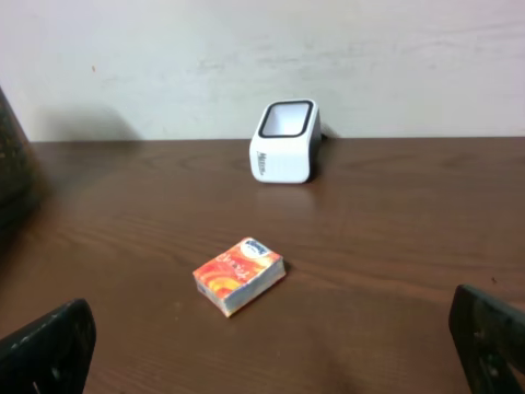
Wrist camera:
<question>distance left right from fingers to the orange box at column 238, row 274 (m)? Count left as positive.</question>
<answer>0.024</answer>
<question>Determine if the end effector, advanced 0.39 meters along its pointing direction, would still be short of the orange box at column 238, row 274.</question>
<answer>No.</answer>
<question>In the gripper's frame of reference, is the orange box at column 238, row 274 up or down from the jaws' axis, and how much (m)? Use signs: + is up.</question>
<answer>-0.130</answer>
